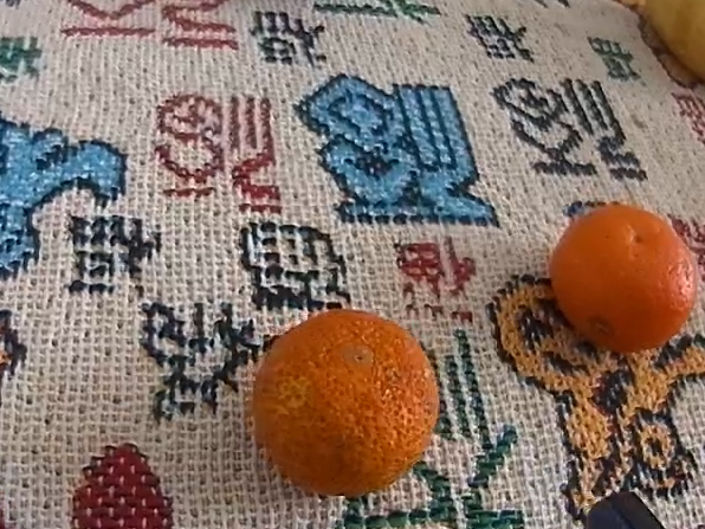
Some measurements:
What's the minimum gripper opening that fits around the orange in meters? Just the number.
0.032
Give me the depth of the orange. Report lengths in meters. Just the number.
0.113
